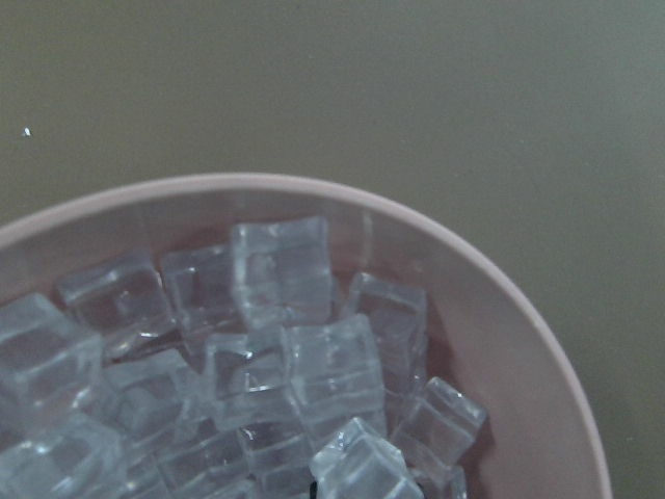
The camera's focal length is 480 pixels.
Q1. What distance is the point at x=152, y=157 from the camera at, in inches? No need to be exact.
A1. 8 inches.

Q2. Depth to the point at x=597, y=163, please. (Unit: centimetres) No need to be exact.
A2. 24 centimetres.

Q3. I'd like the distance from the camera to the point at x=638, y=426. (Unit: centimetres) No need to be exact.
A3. 24 centimetres.

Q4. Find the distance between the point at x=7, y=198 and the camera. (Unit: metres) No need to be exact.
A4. 0.19 metres.

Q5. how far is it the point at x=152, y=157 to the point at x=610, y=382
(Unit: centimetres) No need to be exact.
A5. 23 centimetres.

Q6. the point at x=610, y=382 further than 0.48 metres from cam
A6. Nope.

